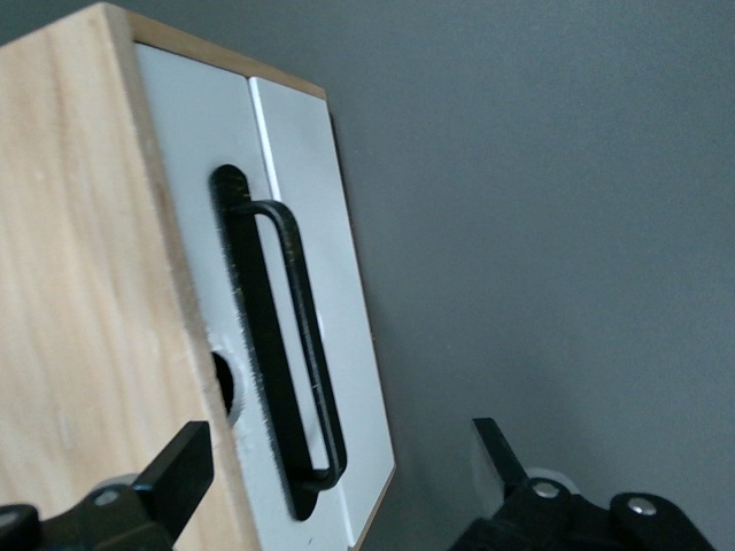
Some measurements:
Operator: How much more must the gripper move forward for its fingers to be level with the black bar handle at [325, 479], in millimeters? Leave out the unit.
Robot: 85
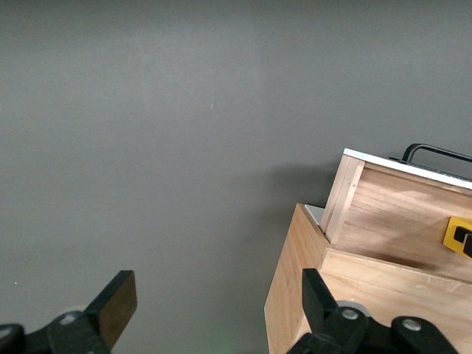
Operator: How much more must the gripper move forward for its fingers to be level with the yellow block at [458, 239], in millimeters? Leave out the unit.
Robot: 264
